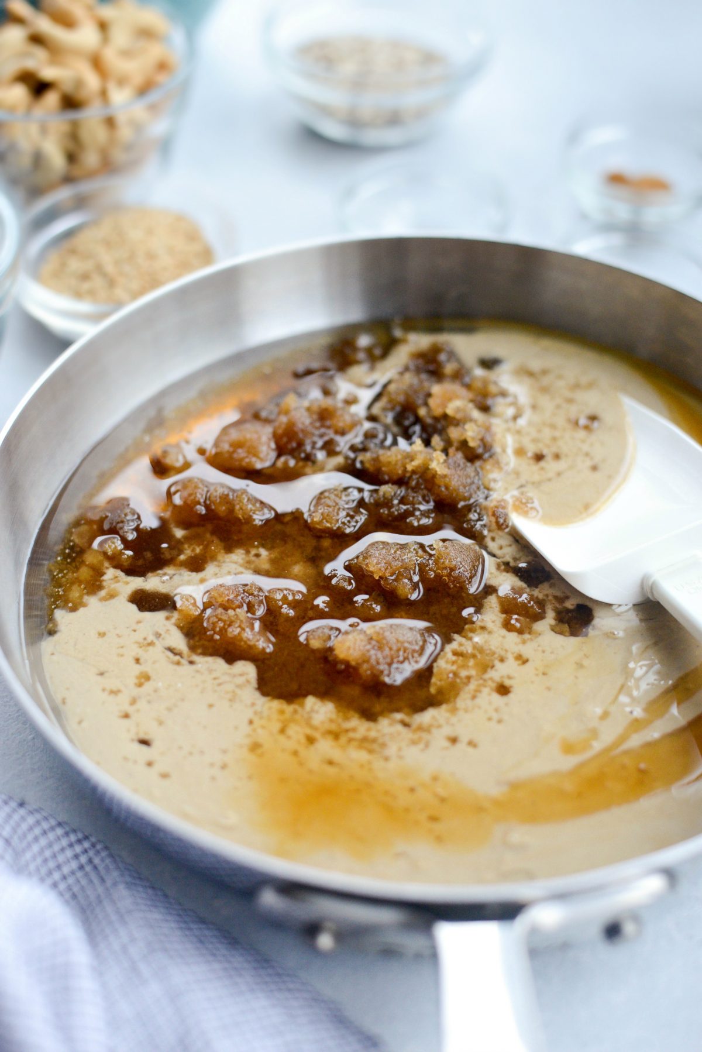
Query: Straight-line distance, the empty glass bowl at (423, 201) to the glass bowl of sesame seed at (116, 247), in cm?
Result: My estimate is 14.2 cm.
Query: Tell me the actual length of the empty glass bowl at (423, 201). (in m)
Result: Roughly 0.072 m at its longest.
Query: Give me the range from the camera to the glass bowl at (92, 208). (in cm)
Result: Maybe 59.5 cm.
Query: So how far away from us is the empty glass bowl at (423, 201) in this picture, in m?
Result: About 0.625 m.
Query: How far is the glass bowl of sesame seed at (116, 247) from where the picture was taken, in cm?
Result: That's 56.8 cm.
